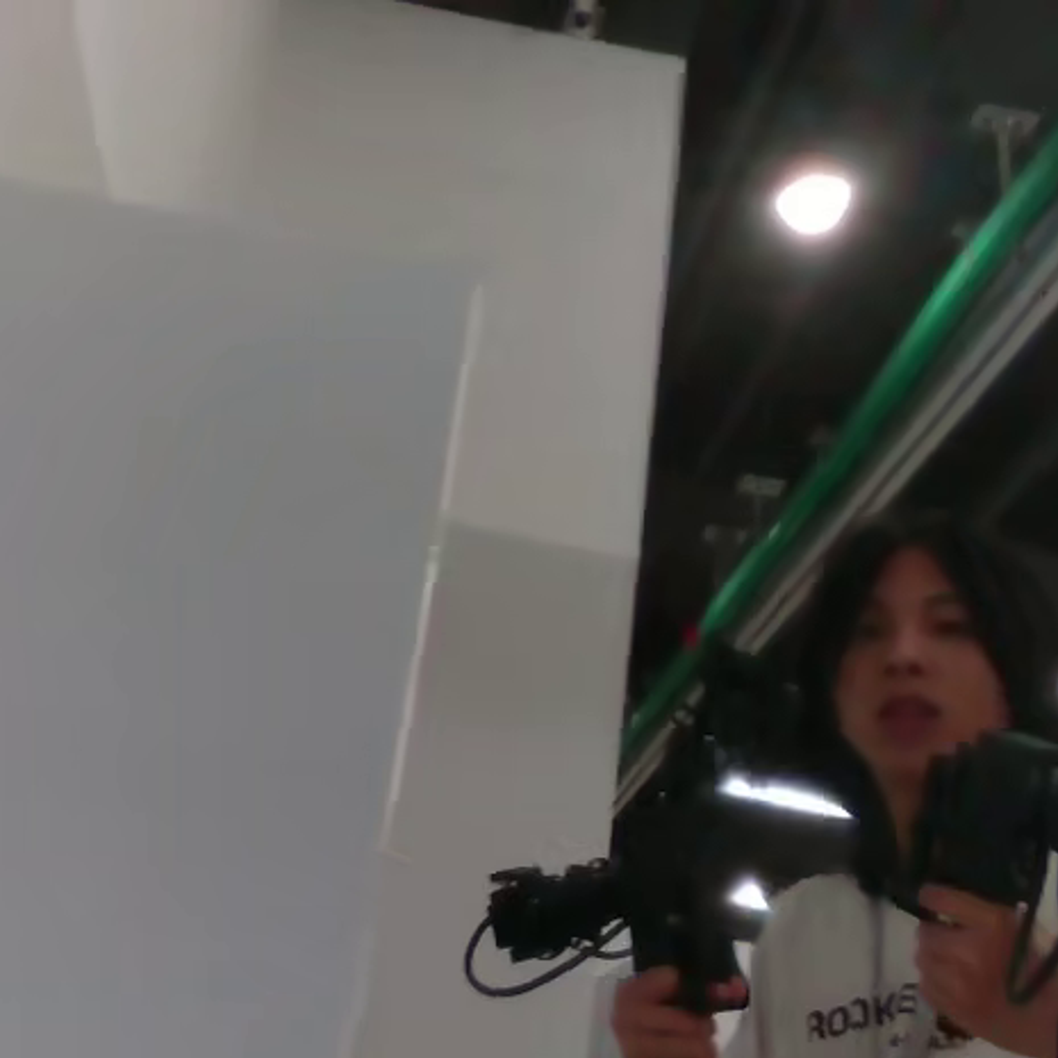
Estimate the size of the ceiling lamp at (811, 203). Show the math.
Real span ≈ 20.5 cm
Endpoints: (774, 203), (849, 203)
Apparent span = 849 - 774 = 75 px
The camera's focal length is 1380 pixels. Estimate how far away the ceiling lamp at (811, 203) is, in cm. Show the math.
Distance = focal length × real span / apparent span = 1380 × 20.5 / 75 = 377.2 cm
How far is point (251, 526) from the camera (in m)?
0.885
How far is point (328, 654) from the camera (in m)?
0.846
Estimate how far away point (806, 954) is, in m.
1.188
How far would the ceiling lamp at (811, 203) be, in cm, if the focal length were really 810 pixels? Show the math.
Distance = focal length × real span / apparent span = 810 × 20.5 / 75 = 221.4 cm
